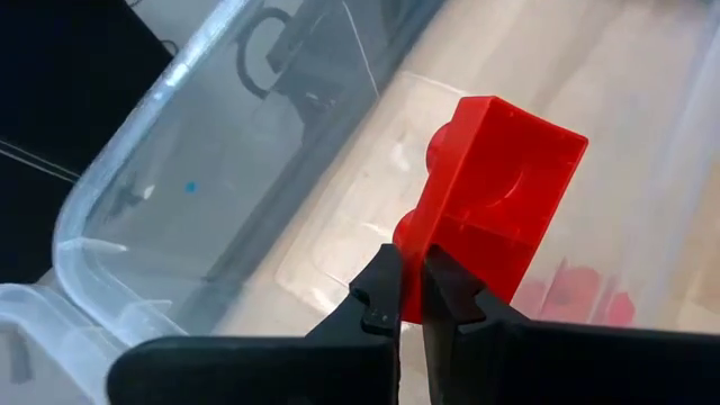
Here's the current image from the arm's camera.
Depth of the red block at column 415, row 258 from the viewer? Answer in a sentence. The range from the camera to the red block at column 415, row 258 is 9.7 cm.
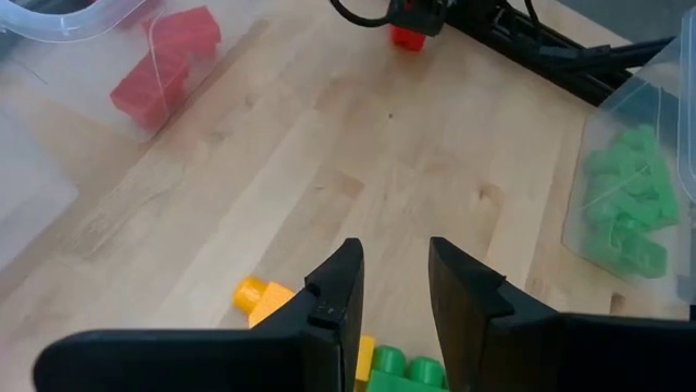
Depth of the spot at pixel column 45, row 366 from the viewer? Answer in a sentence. The range from the camera to the spot at pixel column 45, row 366 is 3.7 cm.
